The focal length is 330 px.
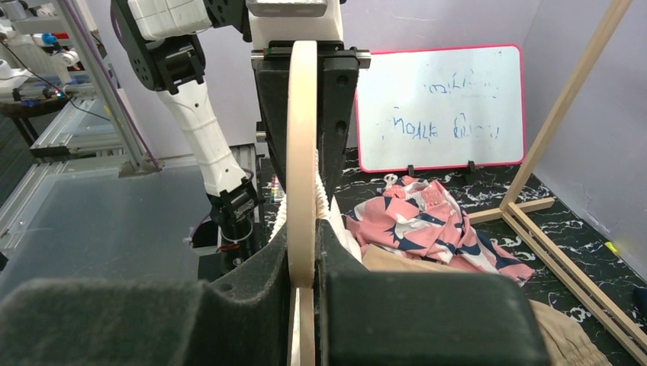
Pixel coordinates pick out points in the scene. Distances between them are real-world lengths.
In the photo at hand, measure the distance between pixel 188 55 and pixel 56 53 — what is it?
0.930m

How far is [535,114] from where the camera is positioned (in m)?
0.869

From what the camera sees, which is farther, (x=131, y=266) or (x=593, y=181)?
(x=593, y=181)

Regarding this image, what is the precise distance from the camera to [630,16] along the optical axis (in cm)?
63.4

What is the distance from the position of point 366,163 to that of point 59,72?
1.093m

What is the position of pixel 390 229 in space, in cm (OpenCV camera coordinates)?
(13.4, 8.6, 66.9)

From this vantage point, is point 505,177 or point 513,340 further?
point 505,177

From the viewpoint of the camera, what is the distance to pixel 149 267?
0.647 m

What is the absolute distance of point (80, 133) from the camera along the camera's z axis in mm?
950

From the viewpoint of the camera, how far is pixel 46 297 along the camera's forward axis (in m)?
0.032

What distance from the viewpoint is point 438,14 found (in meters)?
0.789

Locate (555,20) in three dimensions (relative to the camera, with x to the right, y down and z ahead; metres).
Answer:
(0.547, -0.394, 0.774)

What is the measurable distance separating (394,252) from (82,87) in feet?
3.793

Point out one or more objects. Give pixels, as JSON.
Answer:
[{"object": "hanger", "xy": [302, 152]}]

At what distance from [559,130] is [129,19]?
0.920 metres

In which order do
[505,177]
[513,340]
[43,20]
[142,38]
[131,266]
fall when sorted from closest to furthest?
[513,340], [142,38], [131,266], [505,177], [43,20]

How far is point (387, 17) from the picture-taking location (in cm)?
77.7

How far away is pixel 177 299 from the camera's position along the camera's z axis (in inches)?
1.27
